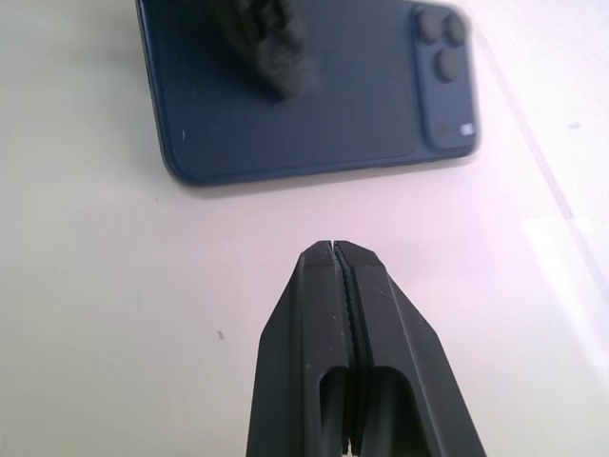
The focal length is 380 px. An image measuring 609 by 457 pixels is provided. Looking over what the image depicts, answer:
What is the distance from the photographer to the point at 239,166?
13.1cm

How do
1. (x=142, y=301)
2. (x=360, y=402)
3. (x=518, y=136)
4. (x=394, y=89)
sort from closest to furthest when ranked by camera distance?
1. (x=360, y=402)
2. (x=142, y=301)
3. (x=394, y=89)
4. (x=518, y=136)

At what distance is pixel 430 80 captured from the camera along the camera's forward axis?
176mm

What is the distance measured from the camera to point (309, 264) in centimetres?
7.9

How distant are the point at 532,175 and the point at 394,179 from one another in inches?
4.15

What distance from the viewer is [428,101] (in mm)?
175

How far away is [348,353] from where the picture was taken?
0.061m

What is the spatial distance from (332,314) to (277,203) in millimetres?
84

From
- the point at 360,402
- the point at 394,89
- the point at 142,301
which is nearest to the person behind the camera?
the point at 360,402

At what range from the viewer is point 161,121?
0.399 feet

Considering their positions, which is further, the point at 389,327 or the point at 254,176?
the point at 254,176

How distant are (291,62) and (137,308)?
9.5cm

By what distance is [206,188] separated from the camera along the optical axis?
0.442 feet

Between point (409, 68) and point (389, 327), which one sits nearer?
point (389, 327)

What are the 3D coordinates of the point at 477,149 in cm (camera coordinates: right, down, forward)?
(10.0, -4.4, 21.1)

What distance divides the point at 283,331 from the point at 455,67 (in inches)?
6.67

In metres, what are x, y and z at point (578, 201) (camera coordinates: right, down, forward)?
(0.175, -0.017, 0.233)

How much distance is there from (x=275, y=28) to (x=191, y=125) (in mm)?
41

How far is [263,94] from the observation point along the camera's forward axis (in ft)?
0.431

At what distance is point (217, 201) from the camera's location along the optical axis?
135 millimetres

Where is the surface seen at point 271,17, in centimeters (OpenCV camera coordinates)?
(-0.9, -6.5, 11.5)
